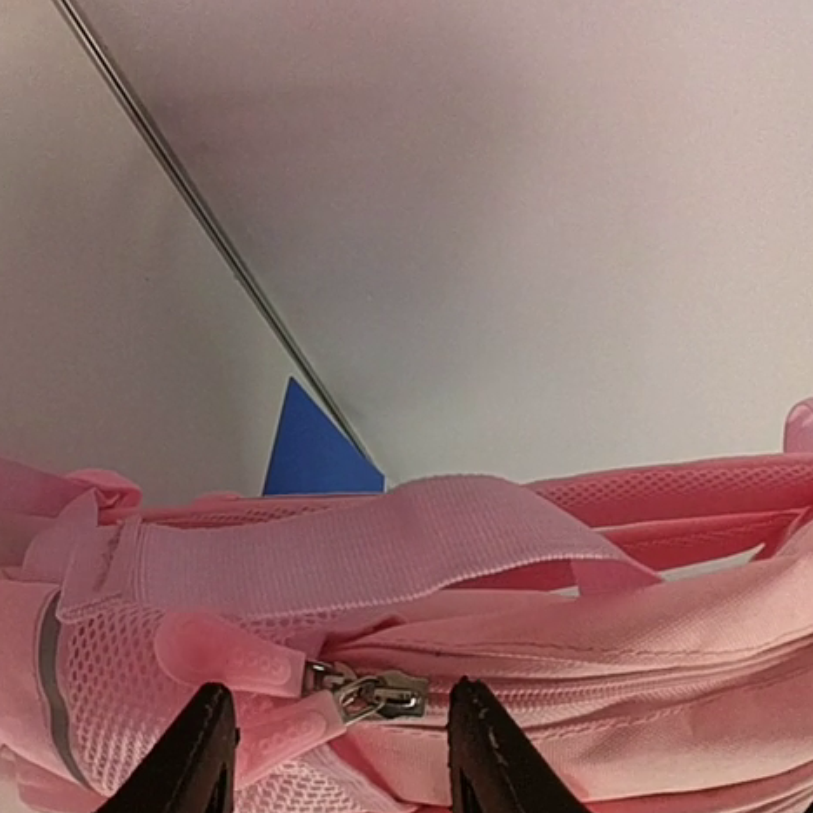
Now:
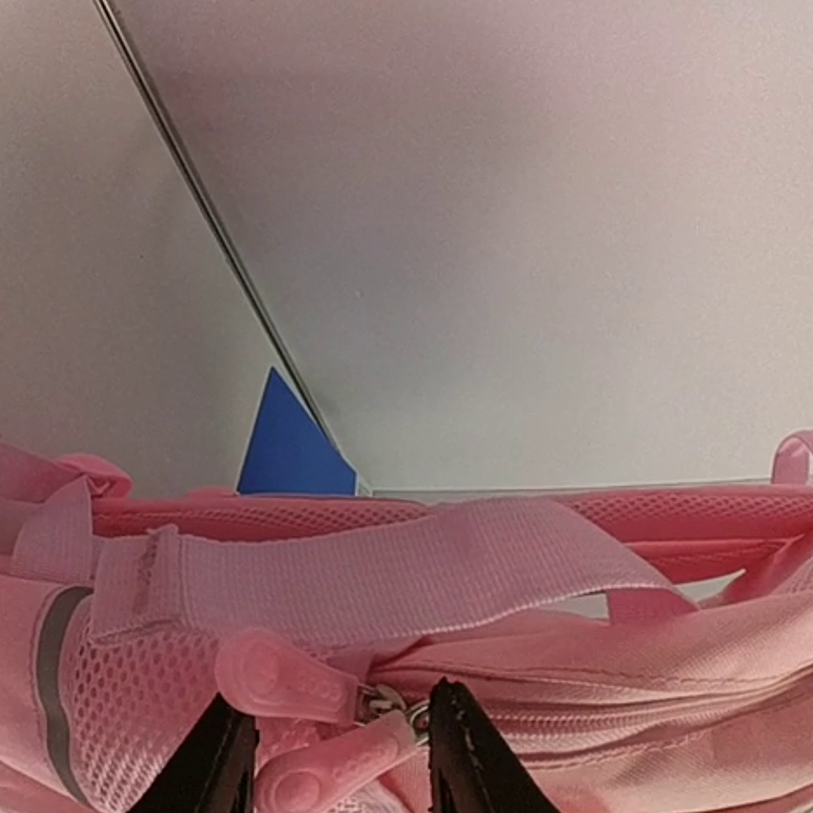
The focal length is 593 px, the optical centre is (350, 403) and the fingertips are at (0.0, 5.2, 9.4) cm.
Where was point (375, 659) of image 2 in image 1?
[330, 638]
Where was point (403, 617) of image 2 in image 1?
[343, 592]
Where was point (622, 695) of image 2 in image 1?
[575, 669]
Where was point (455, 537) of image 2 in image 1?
[397, 515]
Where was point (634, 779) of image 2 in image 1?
[602, 755]
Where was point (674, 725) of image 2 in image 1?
[644, 700]
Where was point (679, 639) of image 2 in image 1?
[631, 611]
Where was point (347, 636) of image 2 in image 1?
[288, 611]
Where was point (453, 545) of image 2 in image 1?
[395, 523]
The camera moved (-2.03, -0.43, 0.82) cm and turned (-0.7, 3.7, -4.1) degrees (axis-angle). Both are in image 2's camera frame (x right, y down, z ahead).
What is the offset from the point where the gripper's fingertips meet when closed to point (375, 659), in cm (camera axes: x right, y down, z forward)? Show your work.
Same point in image 1: (330, 638)
Lens distortion: large, but it has little effect on this depth
Corrected for the turn = (330, 638) rotated by (0.7, -3.7, 4.1) degrees = (275, 627)
Disparity in x = 275 - 375 = -100 px
Pixels from centre = 275 - 350 = -75 px
Depth = (focal length * move right - pixels from centre * move ahead) / disparity = (593 * (-2.03) - (-75) * 0.82) / (-100) = (-1203.79 - (-61.5)) / (-100) = -1142.29 / (-100) = 11.4 cm
Right of the camera ~ 0.5 cm
Down from the camera ~ 5.3 cm
Offset = (right, down, depth) - fingertips = (0.5, 5.3, 11.4) - (0.0, 5.2, 9.4) = (0.5, 0.1, 2.0) cm
Between the fingers? no
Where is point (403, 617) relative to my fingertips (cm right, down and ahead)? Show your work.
Same point in image 1: (343, 592)
Lens distortion: small
Corrected for the turn = (343, 592) rotated by (0.7, -3.7, 4.1) degrees = (291, 582)
Disparity in x = 291 - 403 = -112 px
Pixels from centre = 291 - 350 = -59 px
Depth = (focal length * move right - pixels from centre * move ahead) / disparity = (593 * (-2.03) - (-59) * 0.82) / (-112) = (-1203.79 - (-48.38)) / (-112) = -1155.41 / (-112) = 10.3 cm
Right of the camera ~ 0.9 cm
Down from the camera ~ 3.9 cm
Offset = (right, down, depth) - fingertips = (0.9, 3.9, 10.3) - (0.0, 5.2, 9.4) = (0.9, -1.3, 0.9) cm
Between the fingers? maybe
